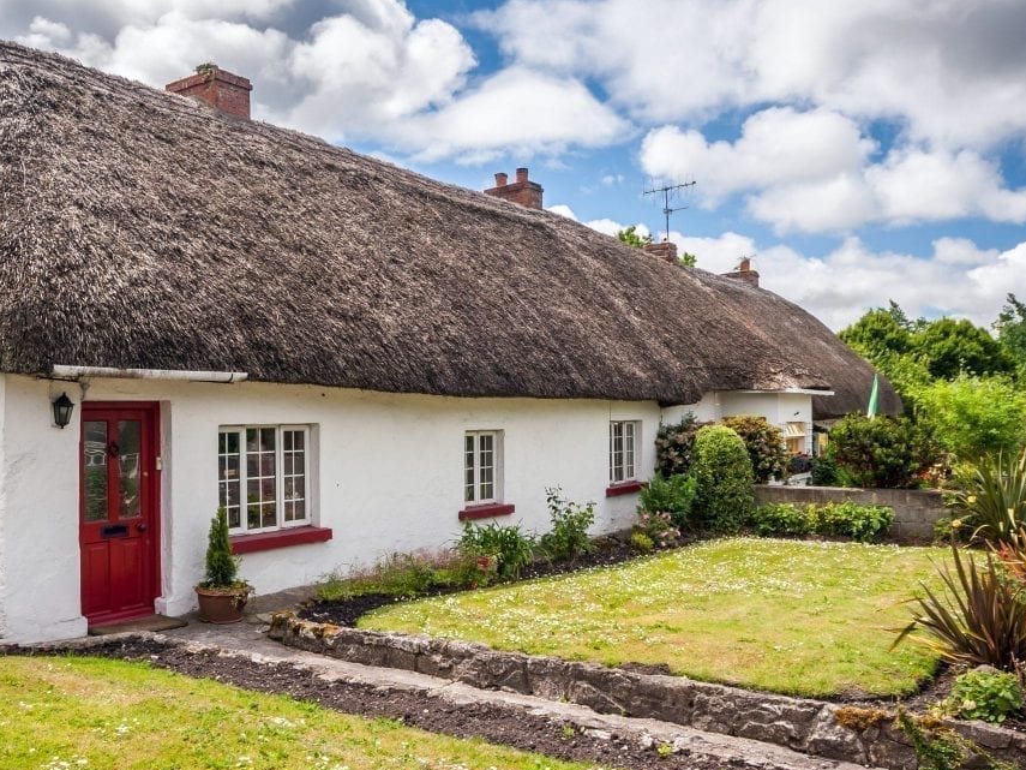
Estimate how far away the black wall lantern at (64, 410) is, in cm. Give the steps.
Edge pixels: (66, 393), (56, 427)
True span ≈ 31.3 cm
Span in pixels = sqrt((66 - 56)^2 + (427 - 393)^2) = 35 px
Focal length ≈ 930 px
Depth = focal length * true span / span in pixels = 930 * 31.3 / 35 = 831.7 cm
